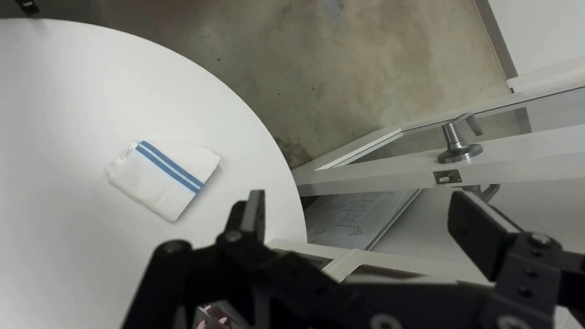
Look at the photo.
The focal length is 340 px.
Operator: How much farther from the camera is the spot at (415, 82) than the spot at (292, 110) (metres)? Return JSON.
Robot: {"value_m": 0.6}
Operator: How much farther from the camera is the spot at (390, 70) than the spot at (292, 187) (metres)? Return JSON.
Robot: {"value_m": 1.4}
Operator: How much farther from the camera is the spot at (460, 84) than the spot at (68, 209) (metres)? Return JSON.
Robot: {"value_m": 2.1}
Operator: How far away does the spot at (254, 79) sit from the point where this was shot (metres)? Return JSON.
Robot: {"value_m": 1.6}
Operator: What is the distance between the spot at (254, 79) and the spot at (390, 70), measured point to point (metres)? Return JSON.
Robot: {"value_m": 1.0}
